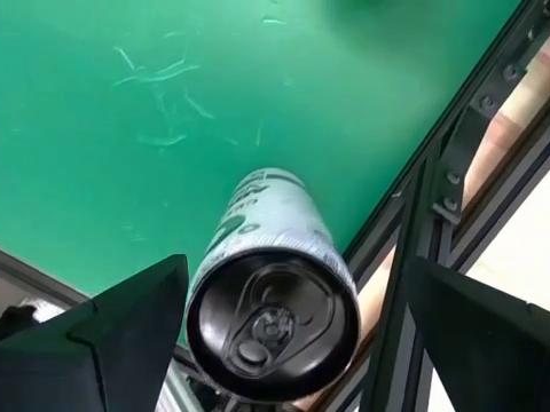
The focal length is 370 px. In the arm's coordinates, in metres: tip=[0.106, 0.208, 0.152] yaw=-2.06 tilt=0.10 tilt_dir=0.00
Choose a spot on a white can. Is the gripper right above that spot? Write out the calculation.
White can: pixel (265, 285)
Going straight down, the gripper lands at: (298, 269)
Offset right in the image: about -0.009 m
Offset up in the image: about 0.000 m
Image right, in the arm's axes = (cos(yaw), sin(yaw)) = (cos(-2.06), sin(-2.06)) = (-0.470, -0.883)
Image up, in the arm's axes = (-sin(yaw), cos(yaw)) = (0.883, -0.470)
Move = offset right * image right + offset up * image up = -0.009 * (-0.470, -0.883) + 0.000 * (0.883, -0.470) = (0.004, 0.008) m
New position = tip + move = (0.106, 0.208) + (0.004, 0.008) = (0.110, 0.216) m
Length of the move = sqrt(0.004^2 + 0.008^2) = 0.009 m
Lined up (within 0.02 m)? 0.009 < 0.02, so yes
